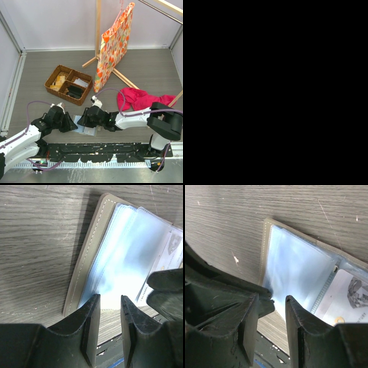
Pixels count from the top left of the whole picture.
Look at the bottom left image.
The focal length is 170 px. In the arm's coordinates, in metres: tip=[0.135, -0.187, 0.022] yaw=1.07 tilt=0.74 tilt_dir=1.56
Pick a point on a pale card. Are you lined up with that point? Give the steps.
Pale card: pixel (175, 248)
Where the gripper would land if lowered straight down: (106, 294)
Gap right in the picture ≈ 0.093 m
Gap up in the picture ≈ 0.025 m
Picture right, in the arm's axes = (cos(yaw), sin(yaw)) = (cos(1.07), sin(1.07)) = (0.480, 0.877)
Picture up, in the arm's axes = (-sin(yaw), cos(yaw)) = (-0.877, 0.480)
Move = gap right * picture right + gap up * picture up = 0.093 * (0.480, 0.877) + 0.025 * (-0.877, 0.480) = (0.023, 0.094) m
New position = tip + move = (0.135, -0.187) + (0.023, 0.094) = (0.158, -0.093) m
Distance to move = sqrt(0.023^2 + 0.094^2) = 0.097 m
Lined up (within 0.02 m)? 0.097 >= 0.02, so no
